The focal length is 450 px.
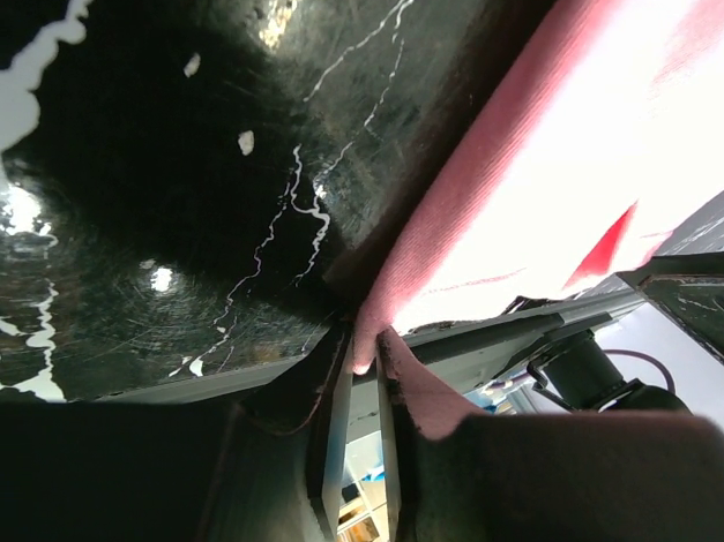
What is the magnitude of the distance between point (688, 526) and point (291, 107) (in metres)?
0.07

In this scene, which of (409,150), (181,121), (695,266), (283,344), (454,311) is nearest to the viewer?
(181,121)

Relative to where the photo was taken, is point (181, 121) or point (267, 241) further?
point (267, 241)

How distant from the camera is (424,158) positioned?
0.10 metres

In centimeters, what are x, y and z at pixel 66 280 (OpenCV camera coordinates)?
(-4.9, 0.2, 7.4)

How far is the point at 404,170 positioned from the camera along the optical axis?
9.5 cm

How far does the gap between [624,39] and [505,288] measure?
4.05 inches

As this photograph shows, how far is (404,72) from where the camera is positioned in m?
0.07

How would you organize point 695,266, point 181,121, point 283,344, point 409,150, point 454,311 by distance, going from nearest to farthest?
1. point 181,121
2. point 409,150
3. point 283,344
4. point 454,311
5. point 695,266

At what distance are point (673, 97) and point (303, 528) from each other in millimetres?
135

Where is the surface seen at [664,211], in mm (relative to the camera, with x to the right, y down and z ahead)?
(140, -28, 205)

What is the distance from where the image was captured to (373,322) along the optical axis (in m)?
0.13

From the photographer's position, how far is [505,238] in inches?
5.37

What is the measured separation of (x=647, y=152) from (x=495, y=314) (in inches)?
3.28

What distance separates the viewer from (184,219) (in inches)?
2.99

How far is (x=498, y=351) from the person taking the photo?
349 millimetres

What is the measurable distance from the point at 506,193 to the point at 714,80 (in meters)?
0.07

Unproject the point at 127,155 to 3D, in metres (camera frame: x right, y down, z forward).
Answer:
(-0.032, -0.016, 0.061)

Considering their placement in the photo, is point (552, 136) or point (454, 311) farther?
point (454, 311)

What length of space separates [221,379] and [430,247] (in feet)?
0.26

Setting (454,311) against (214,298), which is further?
(454,311)

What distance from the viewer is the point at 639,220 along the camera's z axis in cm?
19.2

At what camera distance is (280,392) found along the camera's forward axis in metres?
0.09
